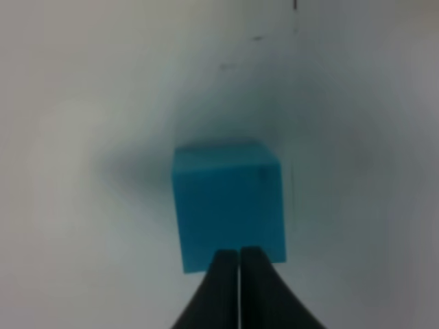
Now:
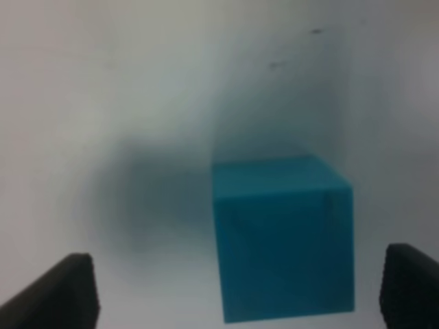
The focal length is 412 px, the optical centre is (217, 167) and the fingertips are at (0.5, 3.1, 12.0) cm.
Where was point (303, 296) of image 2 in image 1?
[245, 247]
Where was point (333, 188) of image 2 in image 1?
[265, 164]
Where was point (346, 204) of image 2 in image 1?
[277, 174]
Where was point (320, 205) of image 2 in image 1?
[255, 177]
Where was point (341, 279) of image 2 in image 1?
[275, 232]
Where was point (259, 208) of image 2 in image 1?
[209, 179]
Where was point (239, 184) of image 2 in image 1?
[194, 162]
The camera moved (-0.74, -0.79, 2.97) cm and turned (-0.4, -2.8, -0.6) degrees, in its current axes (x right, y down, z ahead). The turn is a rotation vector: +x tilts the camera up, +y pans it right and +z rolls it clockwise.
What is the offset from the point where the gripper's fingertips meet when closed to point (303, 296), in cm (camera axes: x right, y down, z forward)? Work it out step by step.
Match in image 1: (245, 247)
Lens distortion: small
Without the rotation = (245, 247) rotated by (0.4, 2.8, 0.6) degrees = (264, 245)
Parallax in y = 245 - 296 = -51 px
Pixels from centre = 245 - 167 = 78 px
Depth = (focal length * move down - pixels from centre * move ahead) / parallax = (412 * (-0.79) - 78 * 2.97) / (-51) = (-325.48 - 231.66) / (-51) = -557.14 / (-51) = 10.9 cm
Right of the camera = (x - centre x) * depth / focal length = (303 - 217) * 10.9 / 412 = 2.3 cm
Down from the camera = (y - centre y) * depth / focal length = (296 - 167) * 10.9 / 412 = 3.4 cm
From the fingertips = (right, down, depth) - fingertips = (2.3, 3.4, 10.9) - (0.5, 3.1, 12.0) = (1.8, 0.3, -1.1) cm
Between the fingers? yes
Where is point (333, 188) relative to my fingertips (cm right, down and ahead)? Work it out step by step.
Match in image 1: (265, 164)
Lens distortion: small
Without the rotation = (265, 164) rotated by (0.4, 2.8, 0.6) degrees = (286, 162)
Parallax in x = 286 - 333 = -47 px
Pixels from centre = 286 - 217 = 69 px
Depth = (focal length * move right - pixels from centre * move ahead) / parallax = (412 * (-0.74) - 69 * 2.97) / (-47) = (-304.88 - 204.93) / (-47) = -509.81 / (-47) = 10.8 cm
Right of the camera = (x - centre x) * depth / focal length = (333 - 217) * 10.8 / 412 = 3.0 cm
Down from the camera = (y - centre y) * depth / focal length = (188 - 167) * 10.8 / 412 = 0.6 cm
From the fingertips = (right, down, depth) - fingertips = (3.0, 0.6, 10.8) - (0.5, 3.1, 12.0) = (2.5, -2.5, -1.2) cm
Between the fingers? no
